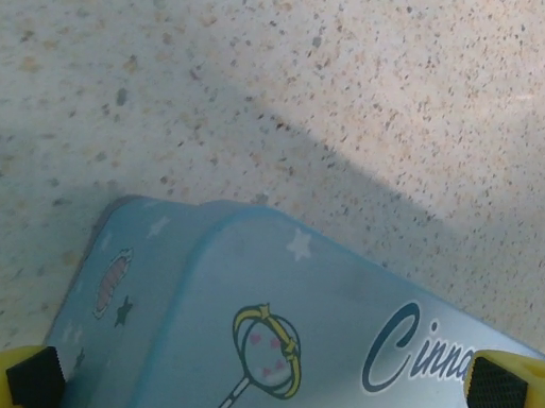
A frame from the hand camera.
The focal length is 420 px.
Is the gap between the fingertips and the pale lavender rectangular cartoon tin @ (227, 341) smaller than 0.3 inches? No.
